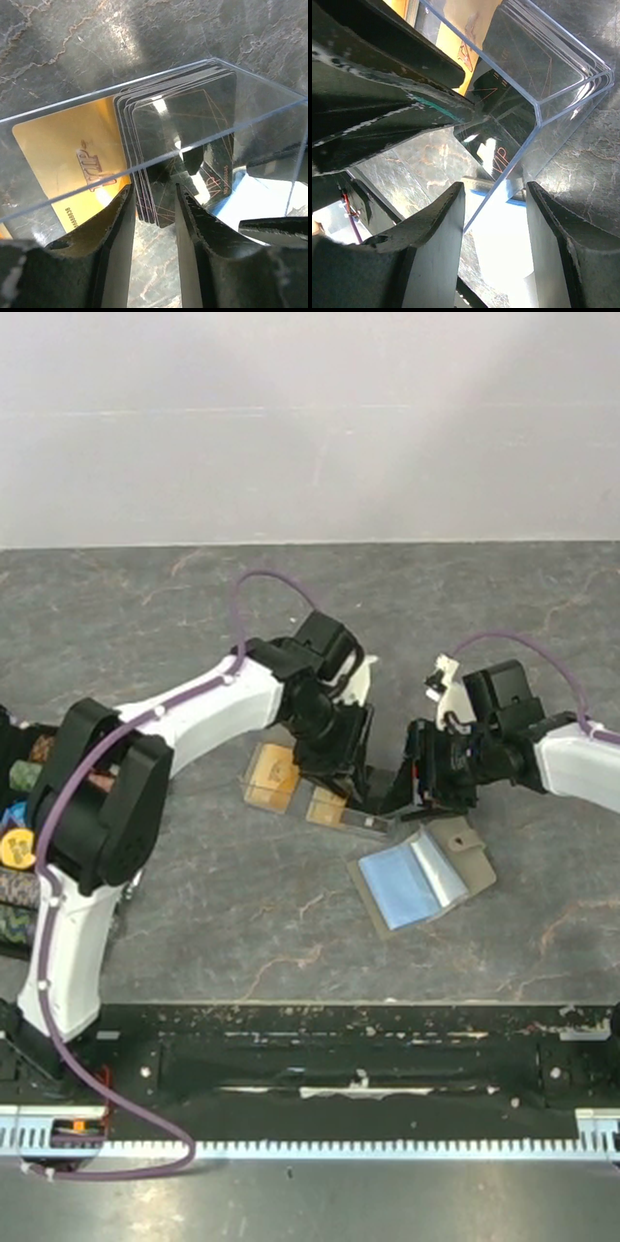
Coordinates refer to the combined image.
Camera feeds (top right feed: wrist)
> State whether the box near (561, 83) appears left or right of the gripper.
Right
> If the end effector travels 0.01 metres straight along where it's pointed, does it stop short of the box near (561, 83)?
Yep
